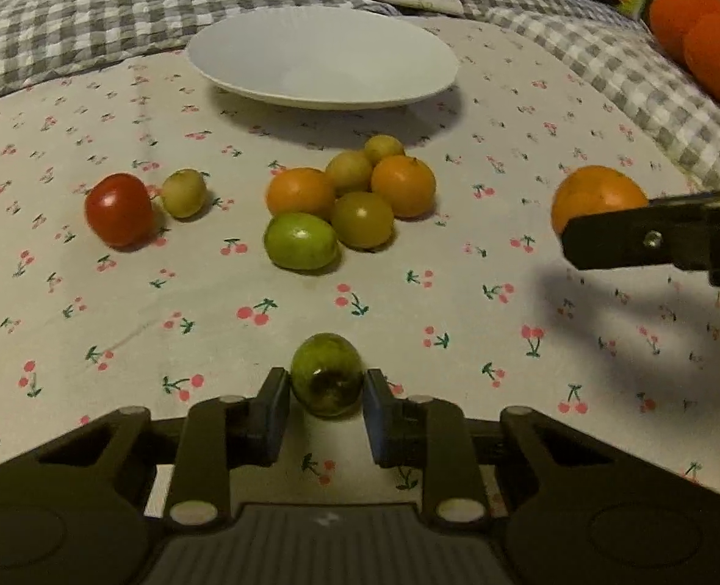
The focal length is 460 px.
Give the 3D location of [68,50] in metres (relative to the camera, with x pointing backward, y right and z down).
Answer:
(-0.324, -0.278, -0.232)

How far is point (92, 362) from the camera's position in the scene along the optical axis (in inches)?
6.80

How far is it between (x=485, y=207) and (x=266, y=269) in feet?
0.45

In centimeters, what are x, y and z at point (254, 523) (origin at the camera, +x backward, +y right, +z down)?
(-5.9, -1.5, 3.4)

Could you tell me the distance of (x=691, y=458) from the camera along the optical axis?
0.17 metres

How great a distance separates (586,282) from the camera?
0.777ft

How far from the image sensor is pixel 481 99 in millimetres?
363

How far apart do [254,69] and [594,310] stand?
306 mm

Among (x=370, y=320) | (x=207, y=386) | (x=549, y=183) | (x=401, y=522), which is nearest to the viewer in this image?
(x=401, y=522)

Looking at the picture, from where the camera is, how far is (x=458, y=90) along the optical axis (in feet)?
1.21

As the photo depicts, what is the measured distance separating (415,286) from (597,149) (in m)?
0.23

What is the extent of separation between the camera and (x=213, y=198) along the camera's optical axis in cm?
25.1

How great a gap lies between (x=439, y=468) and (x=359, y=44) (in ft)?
1.29

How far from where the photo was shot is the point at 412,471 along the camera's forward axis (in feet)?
0.53

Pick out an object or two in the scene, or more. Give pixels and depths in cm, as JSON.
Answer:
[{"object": "white bowl", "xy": [322, 54], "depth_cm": 37.1}, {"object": "grey checked blanket", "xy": [28, 20], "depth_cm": 31.1}, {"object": "small green fruit", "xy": [325, 374], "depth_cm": 15.0}, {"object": "red tomato", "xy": [119, 208], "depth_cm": 20.4}, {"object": "small yellow-green fruit", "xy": [182, 194], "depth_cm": 22.6}, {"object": "cherry-print cloth", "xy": [28, 288], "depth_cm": 19.1}]

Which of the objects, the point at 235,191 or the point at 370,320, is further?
the point at 235,191

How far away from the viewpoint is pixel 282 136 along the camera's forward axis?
0.29m
